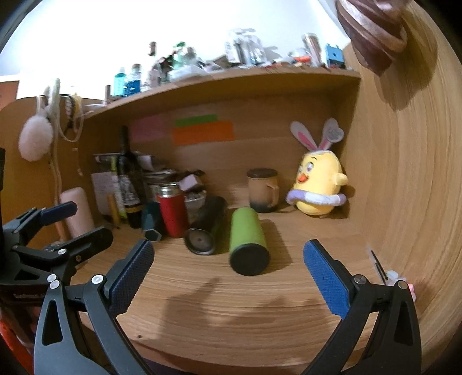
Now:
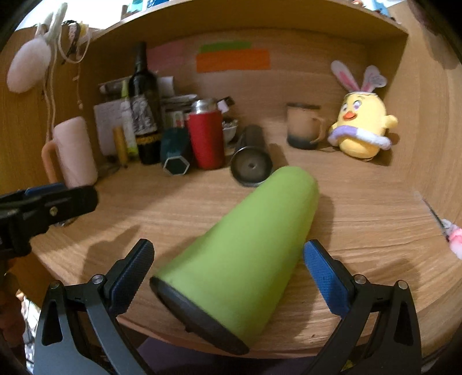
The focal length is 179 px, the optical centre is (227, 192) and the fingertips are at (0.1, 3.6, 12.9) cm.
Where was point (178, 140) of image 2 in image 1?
[153, 214]
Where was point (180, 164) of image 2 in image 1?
[154, 235]
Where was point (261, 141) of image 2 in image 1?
[213, 217]
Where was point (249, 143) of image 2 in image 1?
[198, 223]
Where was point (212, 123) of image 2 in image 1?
[176, 203]
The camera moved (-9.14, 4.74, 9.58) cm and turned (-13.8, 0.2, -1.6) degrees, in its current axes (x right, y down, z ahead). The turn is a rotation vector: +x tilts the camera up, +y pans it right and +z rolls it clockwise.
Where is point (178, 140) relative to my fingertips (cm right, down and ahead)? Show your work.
Match in image 1: (153, 214)
Lens distortion: too large to triangulate
Estimated depth ≈ 30.8 cm
Right of the camera ≈ -9.0 cm
Down from the camera ≈ -9.3 cm
From the fingertips = (right, down, depth) - fingertips = (-9.0, -9.3, 30.8) - (0.1, 3.6, 12.9) = (-9.1, -12.9, 17.9) cm
Between the fingers? no
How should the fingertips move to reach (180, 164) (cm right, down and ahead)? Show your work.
Match in image 1: (154, 235)
Lens distortion: too large to triangulate
Estimated depth ≈ 30.3 cm
Right of the camera ≈ -8.3 cm
Down from the camera ≈ -4.8 cm
From the fingertips = (right, down, depth) - fingertips = (-8.3, -4.8, 30.3) - (0.1, 3.6, 12.9) = (-8.4, -8.4, 17.4) cm
Between the fingers? no
